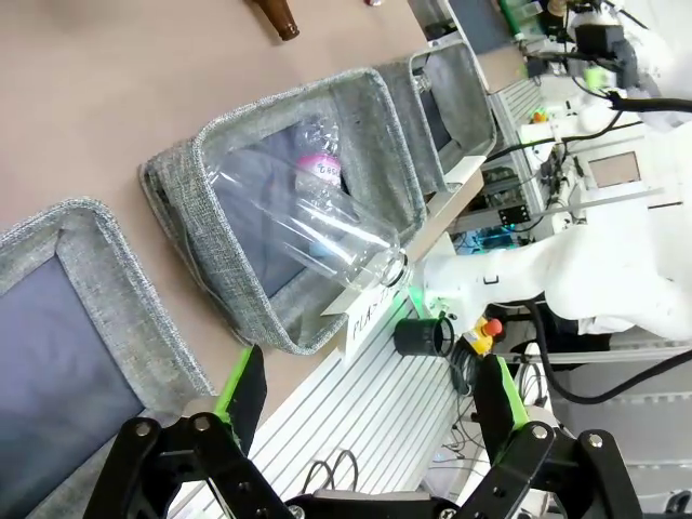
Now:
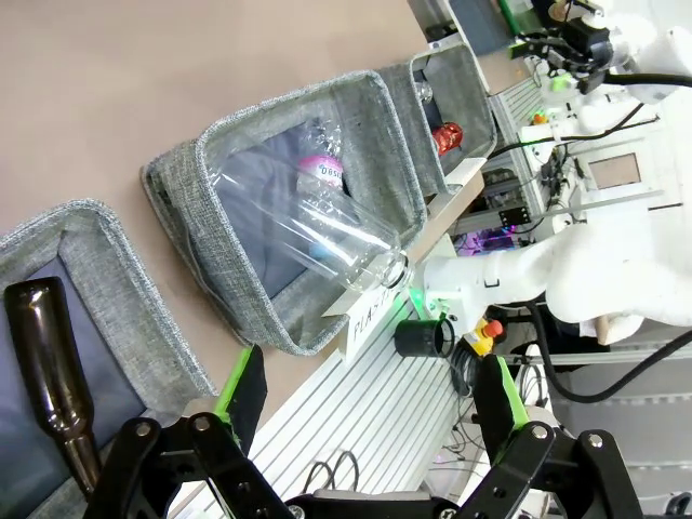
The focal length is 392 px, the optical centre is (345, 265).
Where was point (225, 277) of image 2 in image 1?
[223, 276]
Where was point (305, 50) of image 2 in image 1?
[304, 48]
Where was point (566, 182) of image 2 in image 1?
[565, 180]
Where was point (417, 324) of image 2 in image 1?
[417, 323]
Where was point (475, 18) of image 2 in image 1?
[474, 17]
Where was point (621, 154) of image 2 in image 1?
[620, 152]
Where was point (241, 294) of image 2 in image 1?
[239, 293]
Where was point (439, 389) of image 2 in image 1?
[439, 388]
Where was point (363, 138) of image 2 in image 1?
[362, 137]
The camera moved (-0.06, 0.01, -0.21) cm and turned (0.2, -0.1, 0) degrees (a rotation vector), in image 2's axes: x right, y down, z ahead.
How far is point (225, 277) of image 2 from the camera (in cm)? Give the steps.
Match in image 1: (223, 276)
Lens distortion: small
Corrected for the turn = (223, 276) rotated by (-0.2, 0.1, 0) degrees = (224, 277)
Disparity in x = 224 - 225 = -1 px, too small to triangulate
Depth by eye ~ 33.8 cm
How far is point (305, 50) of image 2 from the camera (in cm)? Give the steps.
Match in image 1: (304, 48)
Lens distortion: too large to triangulate
Depth by eye ~ 51.3 cm
